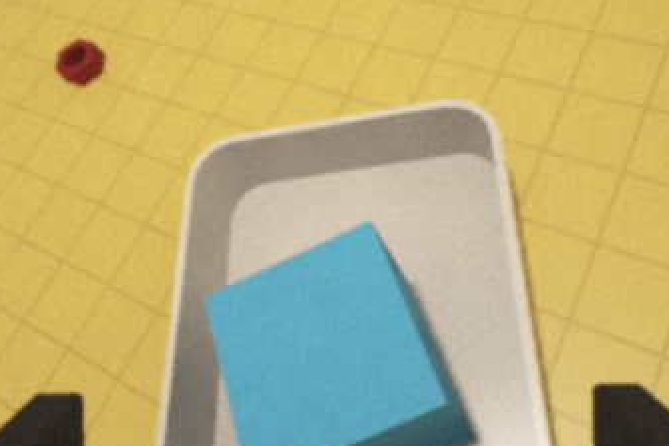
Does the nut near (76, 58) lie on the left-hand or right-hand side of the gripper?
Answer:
Left
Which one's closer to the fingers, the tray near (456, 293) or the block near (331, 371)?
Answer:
The block
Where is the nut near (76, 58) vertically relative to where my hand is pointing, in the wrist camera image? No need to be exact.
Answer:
Up: 8 centimeters
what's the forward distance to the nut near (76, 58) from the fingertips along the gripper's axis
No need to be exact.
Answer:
Approximately 22 centimeters
